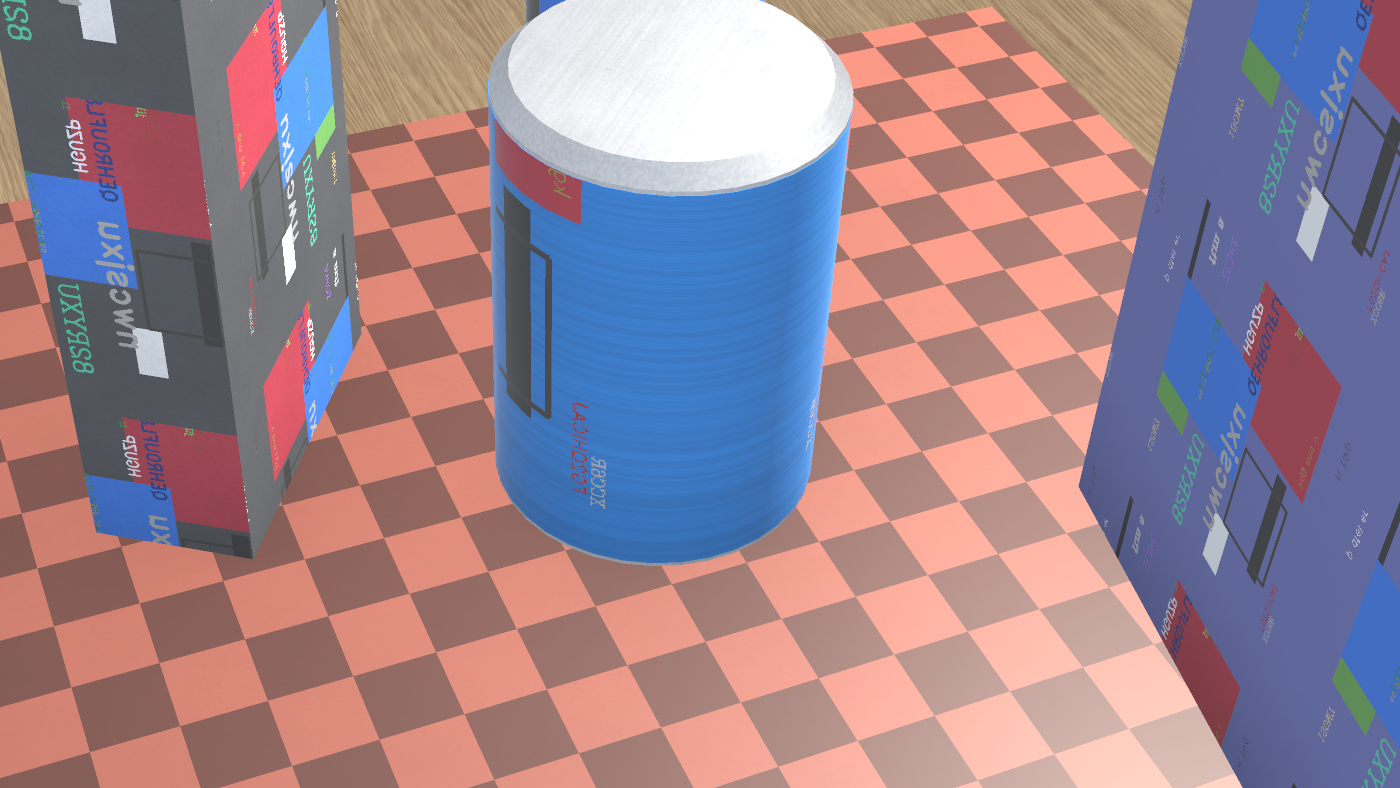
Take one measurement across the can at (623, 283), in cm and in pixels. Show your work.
Actual size ≈ 7.1 cm
Endpoints: (492, 283), (832, 283)
Apparent size = 832 - 492 = 340 px
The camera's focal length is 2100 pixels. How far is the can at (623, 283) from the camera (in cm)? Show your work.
Depth = focal length · actual size / apparent size = 2100 · 7.1 / 340 = 43.9 cm
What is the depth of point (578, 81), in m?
0.417
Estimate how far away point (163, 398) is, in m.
0.437
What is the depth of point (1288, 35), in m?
0.374
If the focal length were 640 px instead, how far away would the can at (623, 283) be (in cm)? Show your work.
Depth = focal length · actual size / apparent size = 640 · 7.1 / 340 = 13.4 cm
